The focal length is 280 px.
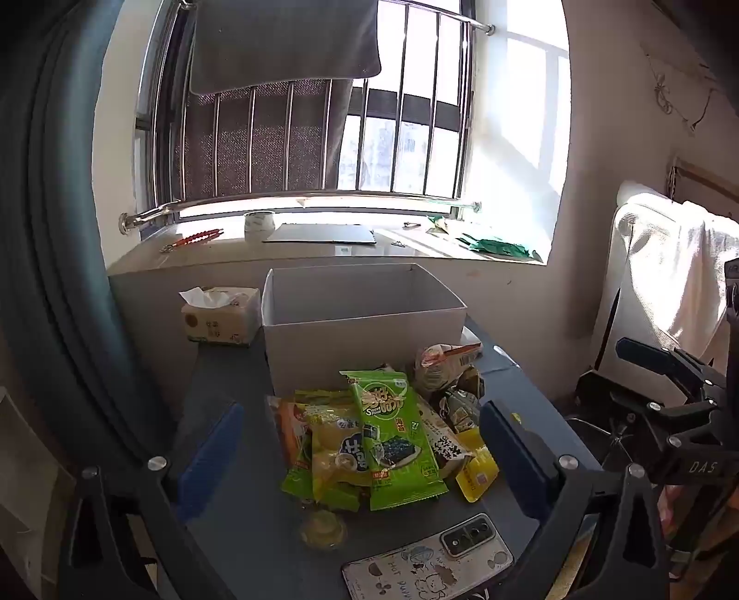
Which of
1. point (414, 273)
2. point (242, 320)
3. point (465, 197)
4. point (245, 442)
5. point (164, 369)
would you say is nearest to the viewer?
point (245, 442)

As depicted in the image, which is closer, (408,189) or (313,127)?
(313,127)

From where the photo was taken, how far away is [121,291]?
48.2 cm

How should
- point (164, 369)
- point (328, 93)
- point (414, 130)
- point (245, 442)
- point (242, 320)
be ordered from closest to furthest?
point (245, 442) → point (242, 320) → point (164, 369) → point (328, 93) → point (414, 130)

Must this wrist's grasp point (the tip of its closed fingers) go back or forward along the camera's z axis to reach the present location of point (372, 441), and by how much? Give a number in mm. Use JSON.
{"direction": "forward", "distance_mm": 106}

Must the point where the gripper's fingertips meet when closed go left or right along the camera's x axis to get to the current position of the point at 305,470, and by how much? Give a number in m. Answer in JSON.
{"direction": "left", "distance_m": 0.056}

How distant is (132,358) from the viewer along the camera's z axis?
1.706ft

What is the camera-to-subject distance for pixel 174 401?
0.670 metres

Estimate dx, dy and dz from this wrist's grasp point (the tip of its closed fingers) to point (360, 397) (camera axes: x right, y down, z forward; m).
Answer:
(-0.003, 0.040, 0.138)

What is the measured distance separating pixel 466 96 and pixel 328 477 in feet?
4.342

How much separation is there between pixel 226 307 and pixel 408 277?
349 millimetres

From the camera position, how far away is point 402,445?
247mm

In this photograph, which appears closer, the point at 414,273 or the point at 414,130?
the point at 414,273

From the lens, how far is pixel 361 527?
0.233m

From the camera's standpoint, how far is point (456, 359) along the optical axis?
304 mm

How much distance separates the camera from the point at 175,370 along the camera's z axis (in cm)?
62.0

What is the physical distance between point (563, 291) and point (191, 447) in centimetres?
102.3

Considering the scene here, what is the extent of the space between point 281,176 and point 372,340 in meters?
0.775

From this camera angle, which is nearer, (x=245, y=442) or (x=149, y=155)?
(x=245, y=442)

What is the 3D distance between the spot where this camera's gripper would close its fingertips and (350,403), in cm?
16.5

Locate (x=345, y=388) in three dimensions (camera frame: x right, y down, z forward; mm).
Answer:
(-26, 98, 396)

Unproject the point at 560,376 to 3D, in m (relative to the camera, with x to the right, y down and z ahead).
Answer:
(0.881, 0.255, 1.036)

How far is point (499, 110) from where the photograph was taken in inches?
29.75

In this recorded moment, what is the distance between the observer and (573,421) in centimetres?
95.5

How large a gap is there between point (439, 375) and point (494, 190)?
35.45 inches

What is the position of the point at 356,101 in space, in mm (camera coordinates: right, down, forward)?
(-27, -755, 768)

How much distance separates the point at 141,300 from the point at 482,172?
120.6 cm
